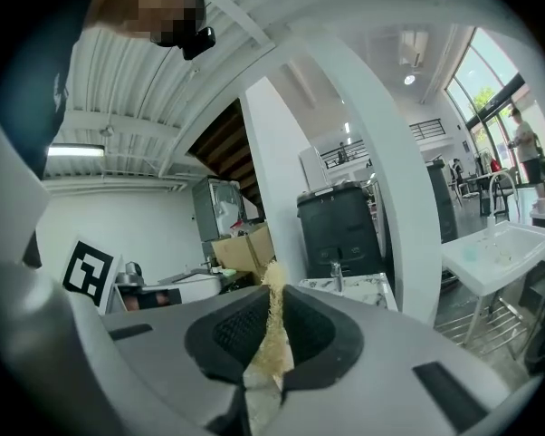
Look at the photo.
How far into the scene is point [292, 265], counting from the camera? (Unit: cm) Maybe 114.9 centimeters.
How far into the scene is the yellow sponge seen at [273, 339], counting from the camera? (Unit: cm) Maybe 9.6 centimeters.
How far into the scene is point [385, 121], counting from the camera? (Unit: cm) Maybe 44.9 centimeters.
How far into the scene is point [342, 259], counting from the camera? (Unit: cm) Maybe 90.1 centimeters.
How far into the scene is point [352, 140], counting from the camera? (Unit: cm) Maybe 464.8 centimeters.
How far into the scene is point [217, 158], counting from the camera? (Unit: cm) Maybe 221.1 centimeters.
